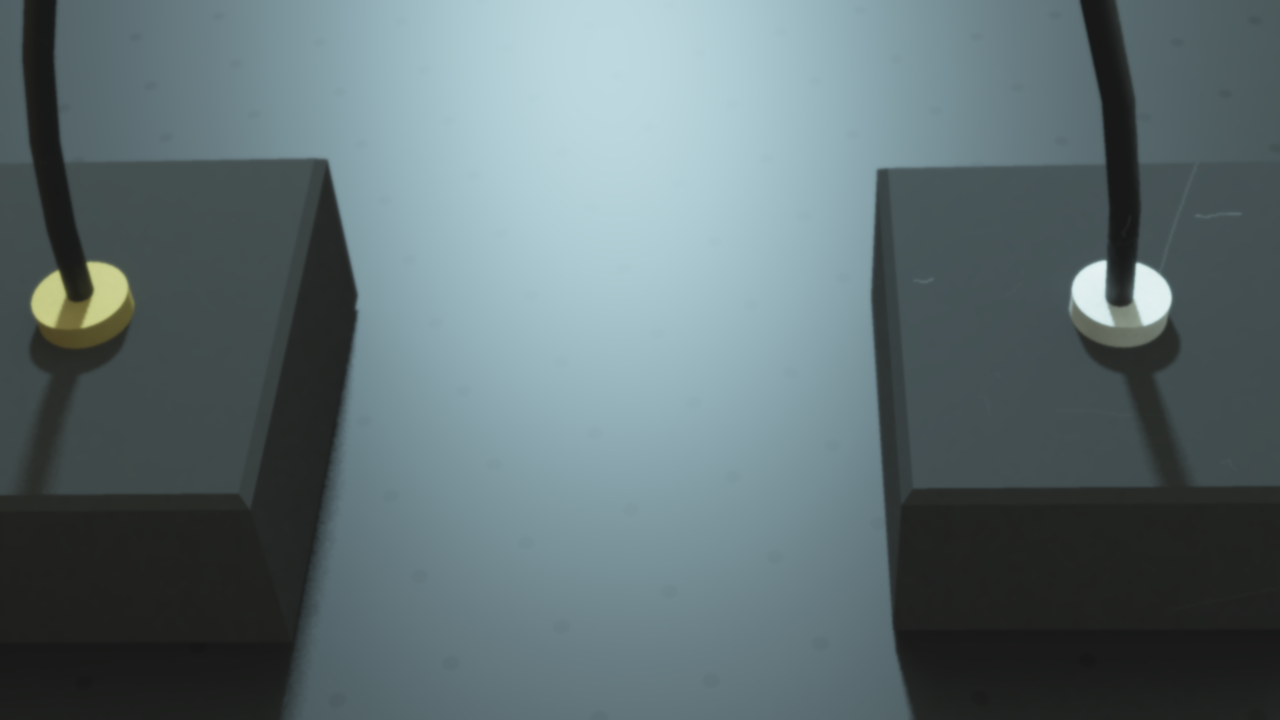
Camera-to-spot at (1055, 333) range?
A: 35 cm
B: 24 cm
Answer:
A: 35 cm
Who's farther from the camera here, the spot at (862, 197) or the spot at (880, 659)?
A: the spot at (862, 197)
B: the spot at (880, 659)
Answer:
A: the spot at (862, 197)
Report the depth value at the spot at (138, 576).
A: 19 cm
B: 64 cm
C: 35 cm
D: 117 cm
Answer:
C: 35 cm
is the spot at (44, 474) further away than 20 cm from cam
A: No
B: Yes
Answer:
B: Yes
